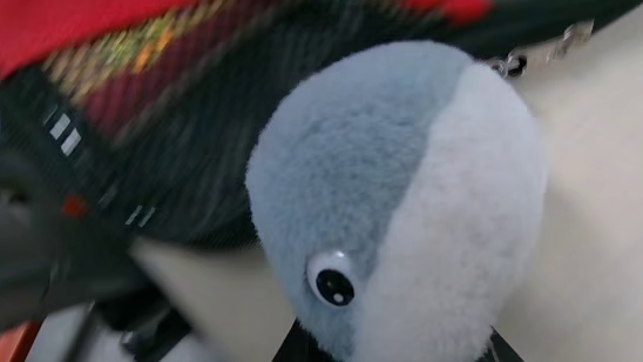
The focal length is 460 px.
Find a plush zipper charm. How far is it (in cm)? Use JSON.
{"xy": [404, 219], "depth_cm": 6.0}
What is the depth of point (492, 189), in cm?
6.0
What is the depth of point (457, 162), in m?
0.060
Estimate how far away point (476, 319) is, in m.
0.062
